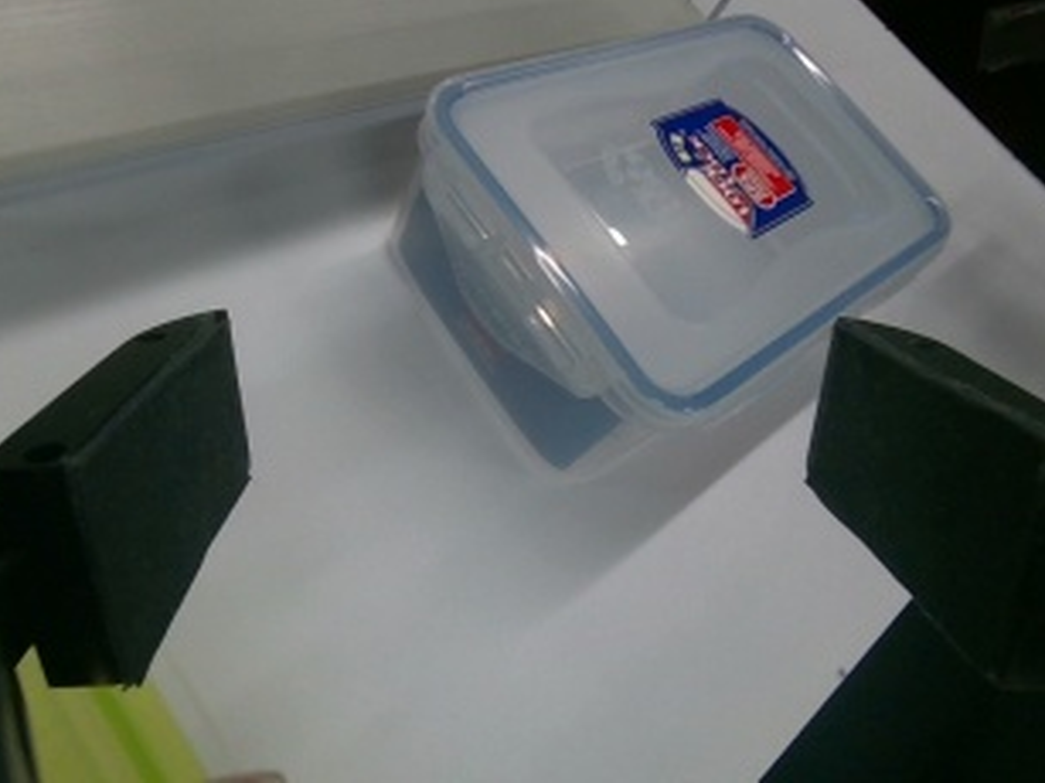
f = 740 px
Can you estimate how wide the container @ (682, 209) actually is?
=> 0.120 m.
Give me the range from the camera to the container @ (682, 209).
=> 0.224 m.
